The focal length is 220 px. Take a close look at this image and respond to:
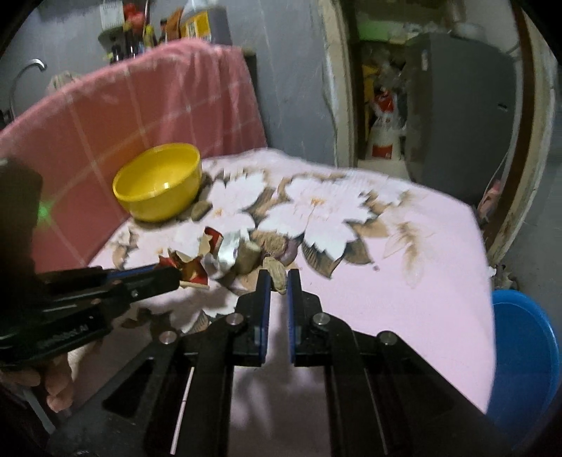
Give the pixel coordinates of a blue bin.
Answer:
(527, 359)

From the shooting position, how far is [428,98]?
0.641 m

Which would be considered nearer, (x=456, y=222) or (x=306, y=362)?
(x=306, y=362)

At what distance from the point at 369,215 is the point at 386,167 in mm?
1299

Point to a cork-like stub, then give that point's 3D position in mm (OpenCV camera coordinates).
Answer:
(248, 258), at (-26, 31, 189)

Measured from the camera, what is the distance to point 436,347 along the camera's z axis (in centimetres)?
9.4

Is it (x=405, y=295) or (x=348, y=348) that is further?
(x=405, y=295)

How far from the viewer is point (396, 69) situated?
958mm

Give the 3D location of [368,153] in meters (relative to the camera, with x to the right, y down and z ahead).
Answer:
(0.652, -0.502, 1.389)

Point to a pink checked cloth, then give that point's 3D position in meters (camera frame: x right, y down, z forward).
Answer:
(158, 98), at (-0.200, -0.210, 0.280)

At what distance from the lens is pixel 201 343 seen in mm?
64

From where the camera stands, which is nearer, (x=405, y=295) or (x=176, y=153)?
(x=405, y=295)

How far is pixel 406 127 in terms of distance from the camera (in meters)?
1.123

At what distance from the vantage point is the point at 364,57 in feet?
3.661

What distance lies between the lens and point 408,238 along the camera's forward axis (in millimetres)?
159

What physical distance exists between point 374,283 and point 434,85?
36.08 inches

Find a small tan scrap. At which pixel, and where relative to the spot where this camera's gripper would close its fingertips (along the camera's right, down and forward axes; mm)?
(278, 272), offset (-1, -6, 3)

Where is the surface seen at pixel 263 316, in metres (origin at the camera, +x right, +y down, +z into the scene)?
(-0.005, 0.038, 0.082)

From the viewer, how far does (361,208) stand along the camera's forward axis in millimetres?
194

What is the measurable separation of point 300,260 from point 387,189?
0.128 metres

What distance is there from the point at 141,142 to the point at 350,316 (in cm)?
37.0
